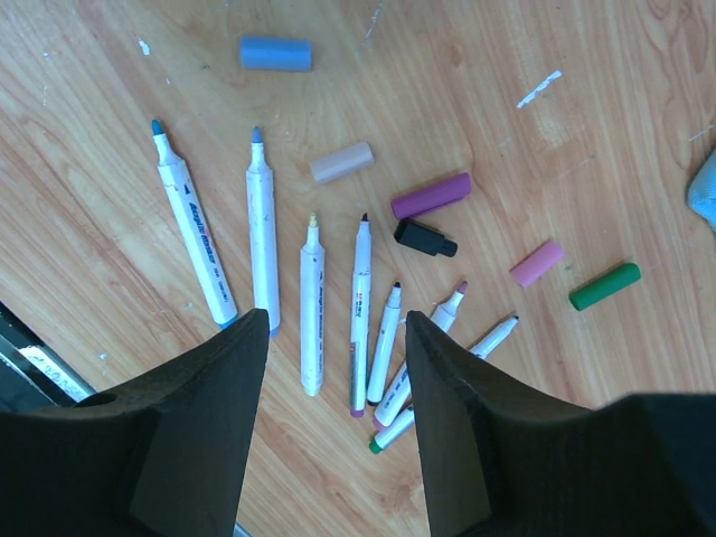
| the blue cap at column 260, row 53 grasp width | 0.5 inches. |
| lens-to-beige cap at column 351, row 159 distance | 8.3 inches. |
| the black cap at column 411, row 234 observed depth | 9.0 inches. |
